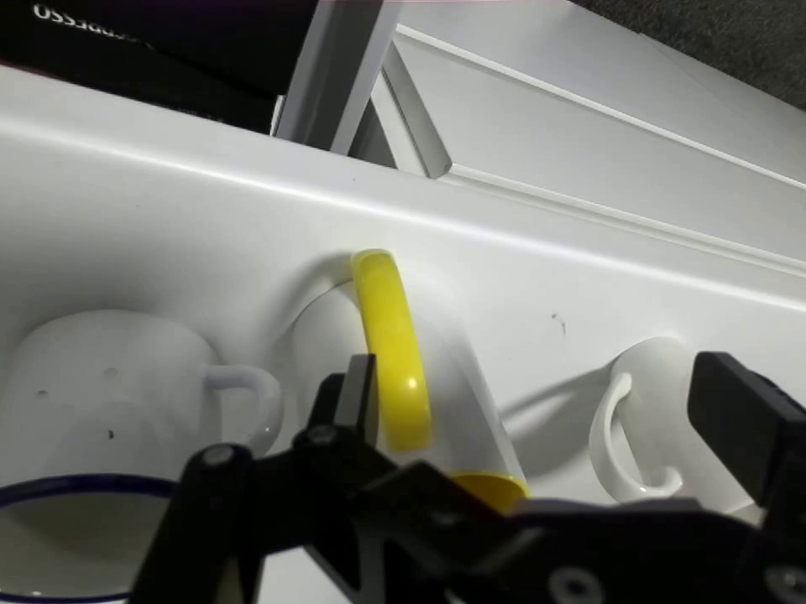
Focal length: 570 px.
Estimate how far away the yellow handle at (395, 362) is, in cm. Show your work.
Physical size ≈ 7.0 cm
Opposite edges: (373, 250), (413, 449)
Size in the image = sqrt((413 - 373)^2 + (449 - 250)^2) = 203 px
Depth = focal length * physical size / size in the image = 570 * 7.0 / 203 = 19.7 cm
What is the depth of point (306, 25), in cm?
34.4
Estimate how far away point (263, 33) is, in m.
0.344
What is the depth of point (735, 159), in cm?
57.9
